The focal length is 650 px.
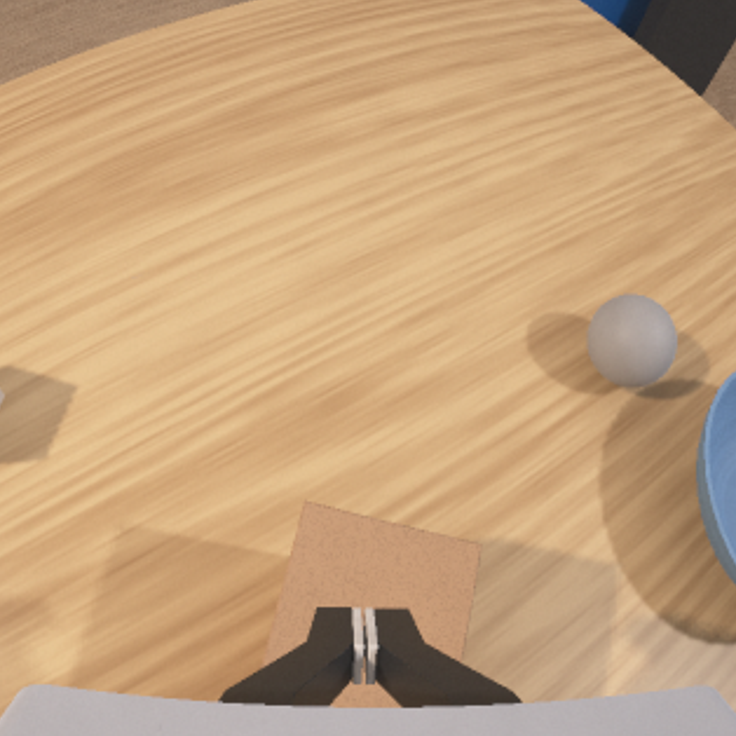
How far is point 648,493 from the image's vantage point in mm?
341

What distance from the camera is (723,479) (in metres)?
0.349

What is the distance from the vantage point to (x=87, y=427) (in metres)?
0.308

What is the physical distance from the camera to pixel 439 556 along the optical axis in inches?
8.46

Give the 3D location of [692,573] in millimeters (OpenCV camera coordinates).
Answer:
(184, 110, 321)

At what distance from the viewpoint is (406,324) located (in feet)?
1.207

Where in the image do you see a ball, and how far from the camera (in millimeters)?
(631,341), 332 millimeters

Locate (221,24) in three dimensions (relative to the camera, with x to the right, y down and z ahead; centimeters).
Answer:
(-11.9, -29.8, 49.8)

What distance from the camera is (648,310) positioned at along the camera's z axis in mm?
335

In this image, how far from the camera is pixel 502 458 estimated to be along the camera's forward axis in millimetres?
336

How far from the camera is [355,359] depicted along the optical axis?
0.351m

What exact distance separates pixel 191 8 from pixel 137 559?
227.3cm
